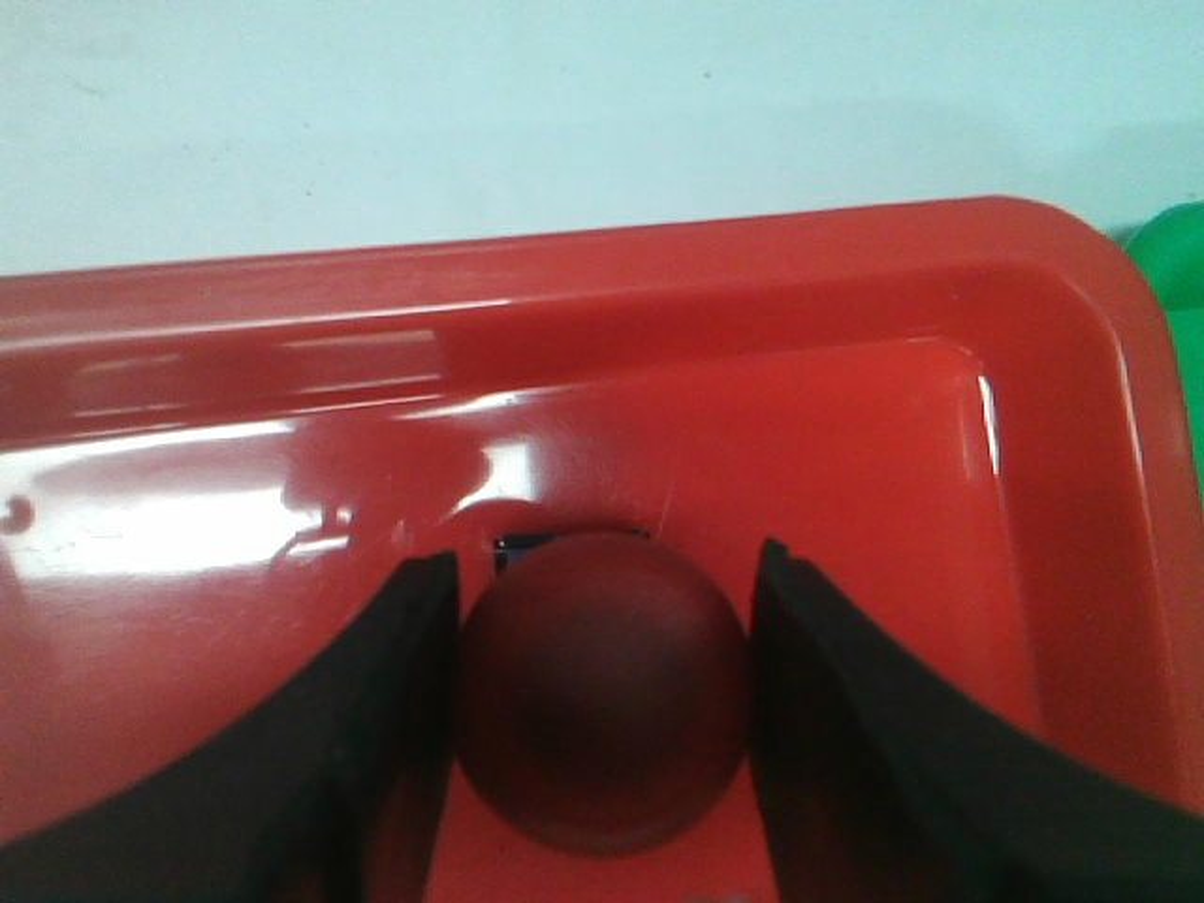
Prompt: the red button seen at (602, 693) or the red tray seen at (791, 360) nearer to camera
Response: The red button, I think.

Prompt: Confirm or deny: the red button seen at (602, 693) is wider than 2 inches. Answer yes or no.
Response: no

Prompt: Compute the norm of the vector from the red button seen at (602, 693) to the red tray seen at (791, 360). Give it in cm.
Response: Roughly 11.6 centimeters in a straight line.

